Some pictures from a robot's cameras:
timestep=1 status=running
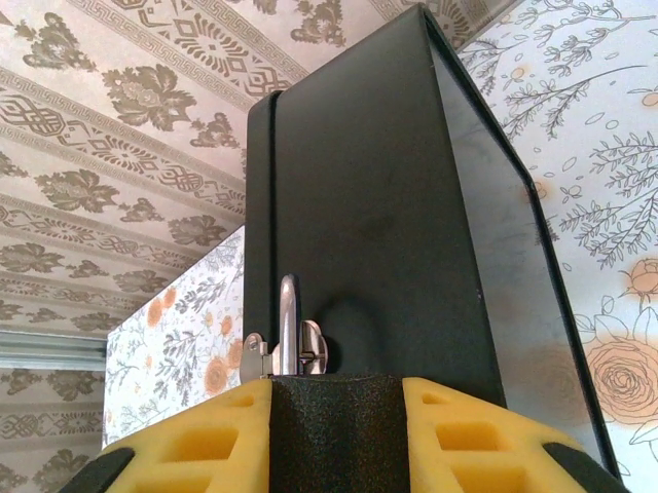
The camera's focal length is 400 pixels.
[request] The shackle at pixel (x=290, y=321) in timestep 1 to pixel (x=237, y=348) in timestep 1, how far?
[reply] Around 33.8 cm.
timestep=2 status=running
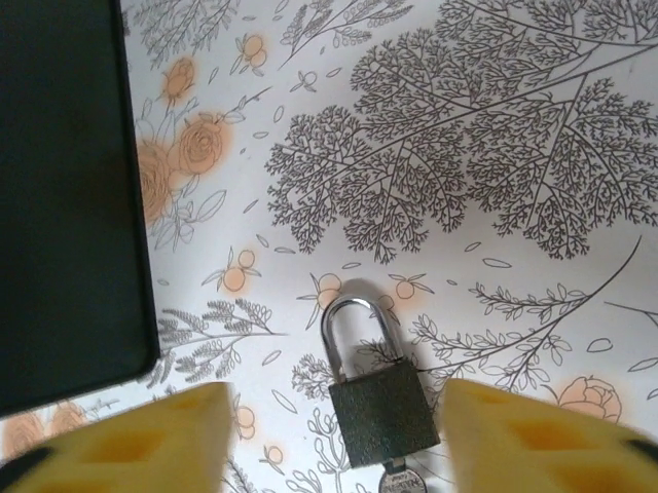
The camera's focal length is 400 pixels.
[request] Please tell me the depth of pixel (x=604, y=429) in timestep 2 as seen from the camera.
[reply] Around 6.6 cm.
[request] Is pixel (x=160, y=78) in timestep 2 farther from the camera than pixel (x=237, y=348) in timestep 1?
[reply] No.
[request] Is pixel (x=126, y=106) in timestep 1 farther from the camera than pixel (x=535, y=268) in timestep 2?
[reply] Yes.
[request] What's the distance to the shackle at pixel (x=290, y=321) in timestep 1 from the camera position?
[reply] Around 11.0 cm.
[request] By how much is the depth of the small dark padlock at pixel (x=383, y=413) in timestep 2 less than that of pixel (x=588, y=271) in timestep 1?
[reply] 9.4 cm.
